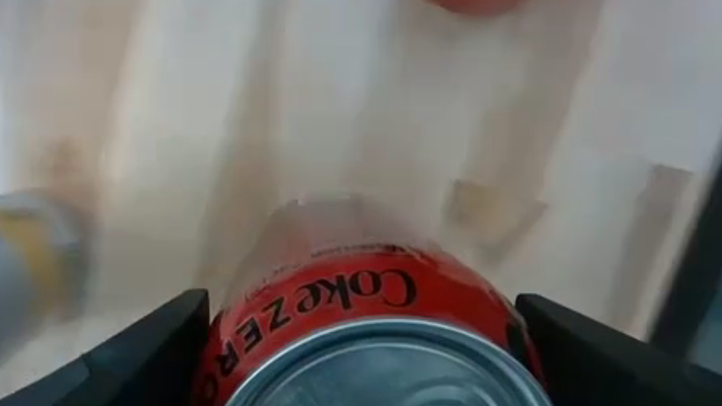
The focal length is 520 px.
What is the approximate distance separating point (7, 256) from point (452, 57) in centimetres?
17.7

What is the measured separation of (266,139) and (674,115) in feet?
0.535

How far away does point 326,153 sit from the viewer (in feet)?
0.689

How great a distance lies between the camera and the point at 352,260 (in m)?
0.086

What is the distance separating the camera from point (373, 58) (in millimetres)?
206

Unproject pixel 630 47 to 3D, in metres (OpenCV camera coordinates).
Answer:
(0.104, -0.060, 0.214)

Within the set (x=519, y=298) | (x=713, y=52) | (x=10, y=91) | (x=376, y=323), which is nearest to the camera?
(x=376, y=323)

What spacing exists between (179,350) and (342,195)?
0.443 feet

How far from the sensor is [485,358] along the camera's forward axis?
7.8 centimetres

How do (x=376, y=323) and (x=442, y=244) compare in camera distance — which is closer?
(x=376, y=323)

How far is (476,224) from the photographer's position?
0.723ft

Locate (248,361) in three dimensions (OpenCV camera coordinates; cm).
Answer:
(-1.7, 2.4, 7.7)

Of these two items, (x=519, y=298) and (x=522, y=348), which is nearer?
(x=522, y=348)

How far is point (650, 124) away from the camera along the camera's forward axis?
0.722 ft

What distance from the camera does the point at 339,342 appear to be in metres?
0.076

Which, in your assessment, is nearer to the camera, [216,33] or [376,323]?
[376,323]

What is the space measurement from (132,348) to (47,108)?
164 mm

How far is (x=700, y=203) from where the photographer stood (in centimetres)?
22.7

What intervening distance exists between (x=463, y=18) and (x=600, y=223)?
0.101 meters

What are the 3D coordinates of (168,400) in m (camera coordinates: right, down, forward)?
(-0.030, 0.031, 0.078)

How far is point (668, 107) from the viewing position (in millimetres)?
220

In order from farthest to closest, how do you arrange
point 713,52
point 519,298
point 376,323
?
point 713,52, point 519,298, point 376,323

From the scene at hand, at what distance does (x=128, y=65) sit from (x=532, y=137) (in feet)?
0.532
